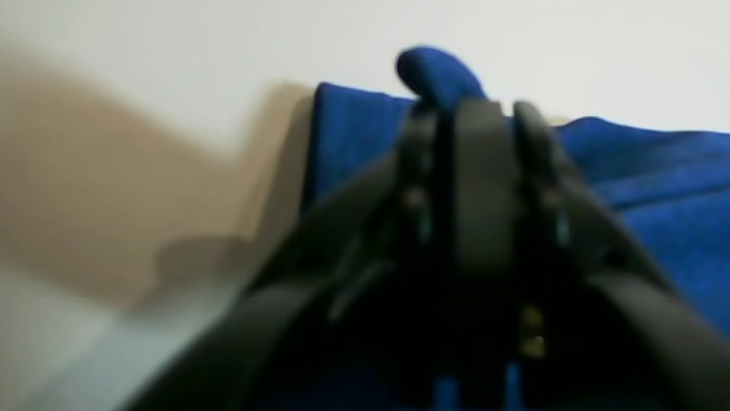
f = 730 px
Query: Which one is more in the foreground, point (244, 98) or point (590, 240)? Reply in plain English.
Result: Point (590, 240) is nearer the lens.
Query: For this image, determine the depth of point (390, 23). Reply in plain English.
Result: Roughly 208 millimeters from the viewpoint.
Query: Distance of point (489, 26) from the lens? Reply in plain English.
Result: Close to 211 millimeters.
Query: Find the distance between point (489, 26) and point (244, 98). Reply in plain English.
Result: My estimate is 73 millimeters.
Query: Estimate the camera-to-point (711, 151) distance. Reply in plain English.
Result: Its depth is about 198 millimeters.
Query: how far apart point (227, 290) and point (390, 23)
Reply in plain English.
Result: They're about 86 millimeters apart.
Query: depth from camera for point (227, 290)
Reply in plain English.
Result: I'd estimate 193 millimeters.
